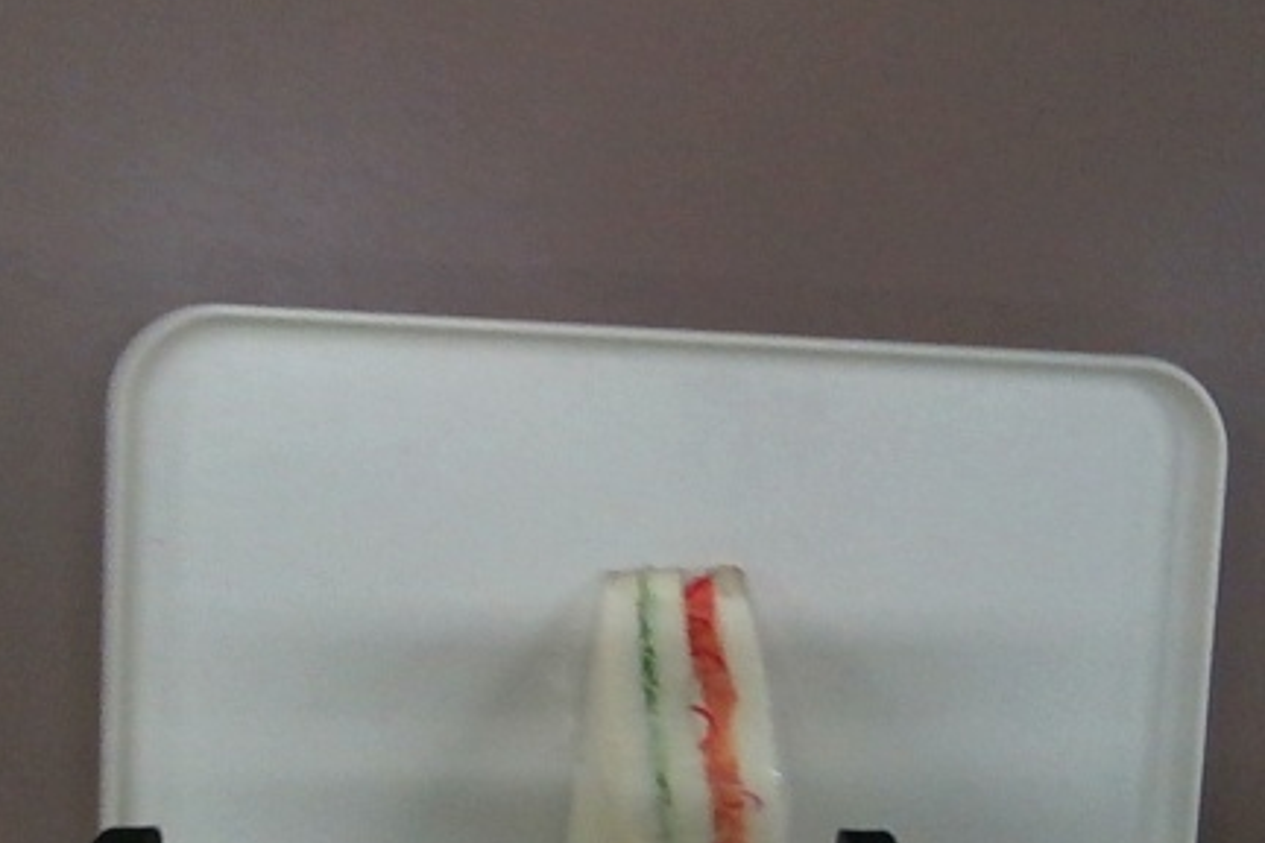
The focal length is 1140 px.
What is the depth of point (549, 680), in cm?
38.5
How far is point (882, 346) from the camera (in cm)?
38.8
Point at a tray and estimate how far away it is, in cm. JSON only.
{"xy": [352, 589], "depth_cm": 37.6}
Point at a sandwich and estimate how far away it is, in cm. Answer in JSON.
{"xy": [672, 835], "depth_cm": 32.5}
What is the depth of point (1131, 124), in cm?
39.8
